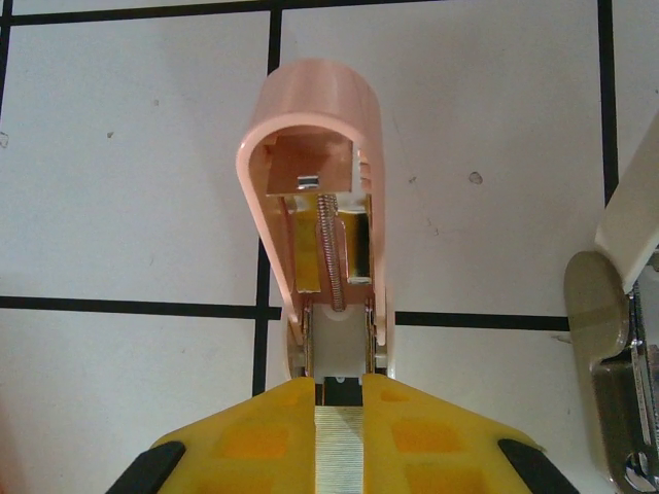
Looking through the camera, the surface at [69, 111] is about 139 mm away.
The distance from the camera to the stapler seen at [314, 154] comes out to 62 mm.
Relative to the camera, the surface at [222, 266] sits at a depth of 126 mm.
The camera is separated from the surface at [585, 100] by 117 mm.
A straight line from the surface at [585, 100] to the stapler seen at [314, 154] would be 99 mm long.
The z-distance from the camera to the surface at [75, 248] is 133 mm.
